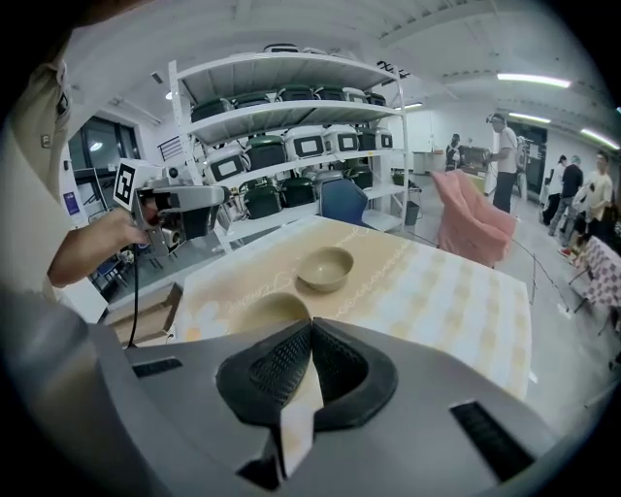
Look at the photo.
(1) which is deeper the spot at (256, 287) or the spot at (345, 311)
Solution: spot at (256, 287)
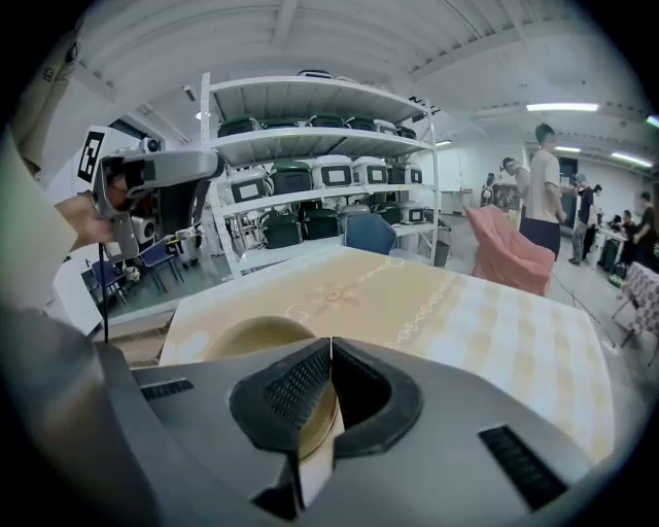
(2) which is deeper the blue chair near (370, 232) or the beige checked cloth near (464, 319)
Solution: blue chair
